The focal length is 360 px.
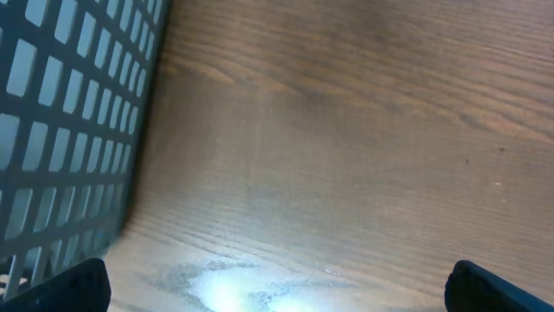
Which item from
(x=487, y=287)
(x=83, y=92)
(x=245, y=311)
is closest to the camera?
(x=487, y=287)

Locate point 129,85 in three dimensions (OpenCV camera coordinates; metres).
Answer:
(-0.127, -0.060, 0.303)

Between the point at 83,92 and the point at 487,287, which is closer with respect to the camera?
the point at 487,287

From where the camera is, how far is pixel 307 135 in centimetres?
37.6

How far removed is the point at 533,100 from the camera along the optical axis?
371 mm

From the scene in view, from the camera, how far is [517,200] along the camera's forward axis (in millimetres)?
364

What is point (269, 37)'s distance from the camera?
1.264 ft

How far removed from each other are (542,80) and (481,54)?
0.226 feet

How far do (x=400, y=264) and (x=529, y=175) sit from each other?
16.2 cm

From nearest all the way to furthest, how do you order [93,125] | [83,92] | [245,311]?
[83,92], [93,125], [245,311]

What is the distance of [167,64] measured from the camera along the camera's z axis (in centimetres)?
38.7

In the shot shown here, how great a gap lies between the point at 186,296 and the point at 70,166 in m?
0.202

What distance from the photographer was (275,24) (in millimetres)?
386

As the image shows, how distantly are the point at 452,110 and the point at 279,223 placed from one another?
0.218 meters

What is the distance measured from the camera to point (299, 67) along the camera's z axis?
1.252ft

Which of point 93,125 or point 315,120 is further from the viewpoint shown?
point 315,120

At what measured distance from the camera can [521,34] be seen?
1.236 ft

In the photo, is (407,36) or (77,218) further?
(407,36)

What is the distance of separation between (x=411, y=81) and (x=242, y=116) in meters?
0.184

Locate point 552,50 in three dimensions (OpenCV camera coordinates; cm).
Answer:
(29.2, -11.1, 37.5)

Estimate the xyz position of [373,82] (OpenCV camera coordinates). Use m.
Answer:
(0.102, -0.078, 0.378)

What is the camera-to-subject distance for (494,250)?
0.361 m

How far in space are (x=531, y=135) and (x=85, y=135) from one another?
0.416m
